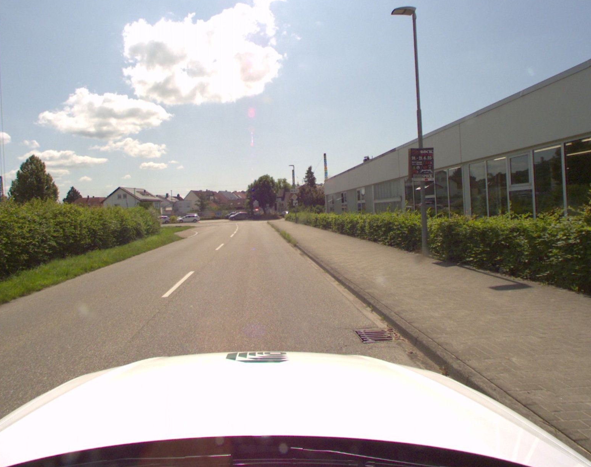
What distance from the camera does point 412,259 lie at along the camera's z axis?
9844 mm

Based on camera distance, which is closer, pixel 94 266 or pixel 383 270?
pixel 383 270

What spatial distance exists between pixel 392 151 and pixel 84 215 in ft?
51.1

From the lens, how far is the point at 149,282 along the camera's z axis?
8.41 metres

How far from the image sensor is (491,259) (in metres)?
7.87

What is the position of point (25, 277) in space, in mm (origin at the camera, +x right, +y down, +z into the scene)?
(-7826, 1259, 9869)

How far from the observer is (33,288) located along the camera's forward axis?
320 inches

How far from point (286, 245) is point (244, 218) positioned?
5606 centimetres

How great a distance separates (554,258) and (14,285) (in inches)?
430

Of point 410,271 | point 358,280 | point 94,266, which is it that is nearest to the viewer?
point 358,280

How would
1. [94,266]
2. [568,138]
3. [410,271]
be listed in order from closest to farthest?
1. [410,271]
2. [568,138]
3. [94,266]

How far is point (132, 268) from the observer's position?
11.3 m

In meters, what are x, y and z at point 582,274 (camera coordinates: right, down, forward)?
(4.13, 0.57, 6.00)

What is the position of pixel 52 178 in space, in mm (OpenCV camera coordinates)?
(-37168, -8154, 51690)

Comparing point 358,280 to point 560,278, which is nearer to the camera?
point 560,278

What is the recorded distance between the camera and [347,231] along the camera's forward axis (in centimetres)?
1918

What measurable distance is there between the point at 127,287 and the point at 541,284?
7.79m

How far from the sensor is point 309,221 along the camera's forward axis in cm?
3301

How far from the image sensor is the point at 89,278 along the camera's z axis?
9.83 metres

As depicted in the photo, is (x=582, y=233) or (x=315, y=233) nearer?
(x=582, y=233)

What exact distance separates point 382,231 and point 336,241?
8.29 feet

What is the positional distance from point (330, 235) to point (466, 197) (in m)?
7.32

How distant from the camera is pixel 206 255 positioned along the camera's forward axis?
13.5 m
